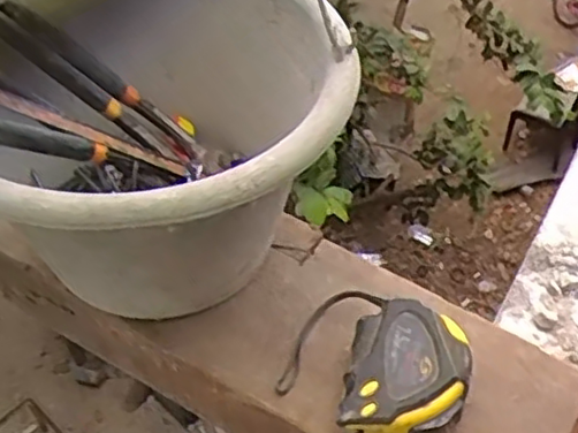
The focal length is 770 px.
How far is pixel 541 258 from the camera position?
670mm

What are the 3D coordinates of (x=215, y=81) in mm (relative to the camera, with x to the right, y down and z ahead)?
(-58, -108, 637)

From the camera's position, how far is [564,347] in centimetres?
60.8

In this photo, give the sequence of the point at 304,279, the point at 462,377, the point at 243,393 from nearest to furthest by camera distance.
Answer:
1. the point at 462,377
2. the point at 243,393
3. the point at 304,279

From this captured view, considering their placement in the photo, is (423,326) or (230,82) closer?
(423,326)

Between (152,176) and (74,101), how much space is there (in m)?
0.069

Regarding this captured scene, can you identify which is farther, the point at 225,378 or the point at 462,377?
the point at 225,378

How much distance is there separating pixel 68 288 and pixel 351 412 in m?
0.223

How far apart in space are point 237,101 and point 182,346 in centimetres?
24.5

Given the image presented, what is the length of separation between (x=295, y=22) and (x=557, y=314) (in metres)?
0.321

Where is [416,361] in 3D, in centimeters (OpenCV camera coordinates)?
(7.7, 8.8, 45.8)

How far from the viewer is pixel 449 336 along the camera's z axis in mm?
468

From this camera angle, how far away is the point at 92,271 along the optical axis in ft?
1.604

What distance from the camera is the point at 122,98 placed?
55.1 cm

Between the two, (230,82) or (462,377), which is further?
(230,82)

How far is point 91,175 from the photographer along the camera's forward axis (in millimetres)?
565

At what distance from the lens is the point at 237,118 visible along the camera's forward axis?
2.318ft

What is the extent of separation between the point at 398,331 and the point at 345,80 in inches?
6.08

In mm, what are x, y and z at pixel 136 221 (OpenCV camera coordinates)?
(-74, 3, 385)

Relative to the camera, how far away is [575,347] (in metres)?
0.607

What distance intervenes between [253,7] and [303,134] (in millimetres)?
195

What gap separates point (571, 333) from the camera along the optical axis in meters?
0.615

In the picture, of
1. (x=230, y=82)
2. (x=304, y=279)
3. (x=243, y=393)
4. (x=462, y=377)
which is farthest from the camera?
(x=230, y=82)
